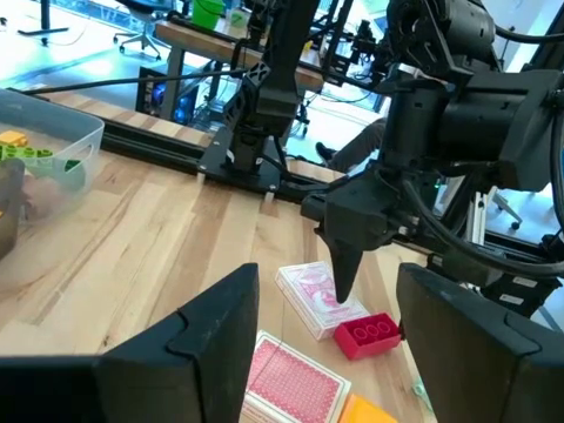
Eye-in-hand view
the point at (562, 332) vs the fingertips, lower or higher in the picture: Lower.
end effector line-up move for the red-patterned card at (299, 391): Left: 0 inches, then down: 7 inches.
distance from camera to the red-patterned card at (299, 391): 12 inches.
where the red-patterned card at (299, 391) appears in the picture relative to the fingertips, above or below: Below.
